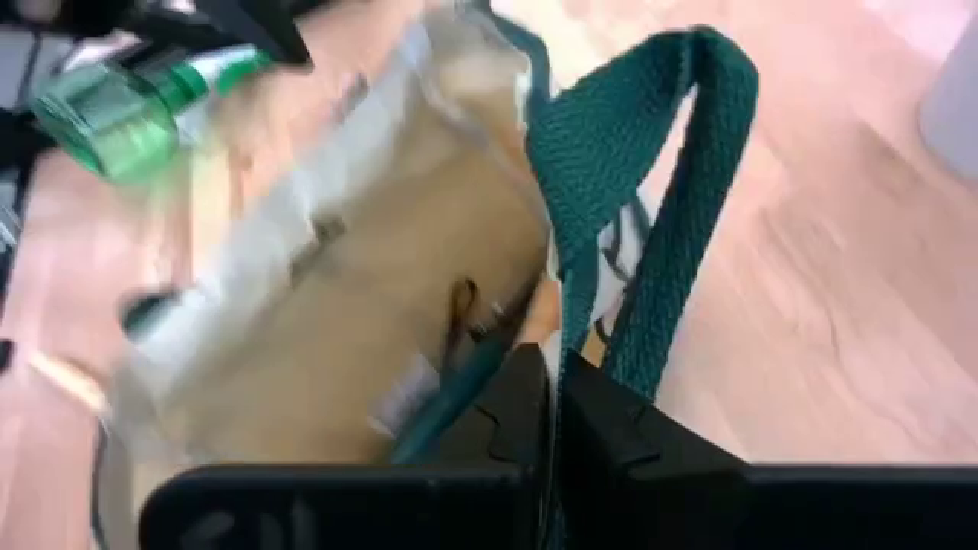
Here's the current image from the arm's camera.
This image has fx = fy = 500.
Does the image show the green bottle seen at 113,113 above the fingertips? Yes.
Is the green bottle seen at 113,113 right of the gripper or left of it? For the green bottle seen at 113,113, it's left.
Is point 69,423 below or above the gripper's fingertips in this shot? Point 69,423 appears below the gripper's fingertips in the shot.
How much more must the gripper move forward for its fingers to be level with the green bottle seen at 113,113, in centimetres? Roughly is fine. 30 centimetres from the fingertips.
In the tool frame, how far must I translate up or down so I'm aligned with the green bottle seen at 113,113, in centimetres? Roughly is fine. It's 4 centimetres up in the gripper's frame.
